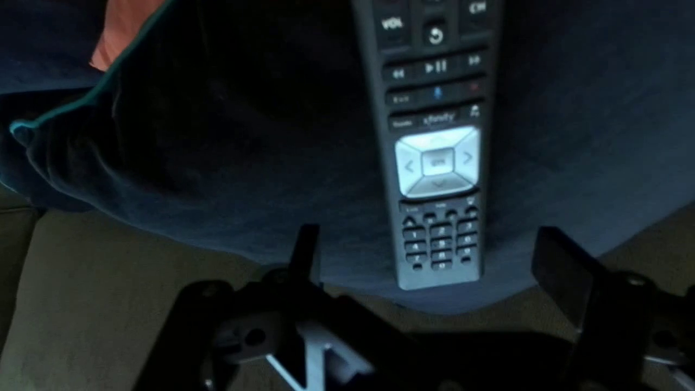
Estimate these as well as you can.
From the viewpoint of this photo, the spot at (x=83, y=346) is 60 centimetres away.
The Euclidean distance from the spot at (x=215, y=159) to the spot at (x=309, y=137) measures 5 centimetres.
The distance between the lens and the pillow at (x=244, y=162) is 19 centimetres.
Measured from the camera, the remote at (x=438, y=239) is 20 centimetres away.
The spot at (x=421, y=80) has a depth from the camera of 14 centimetres.
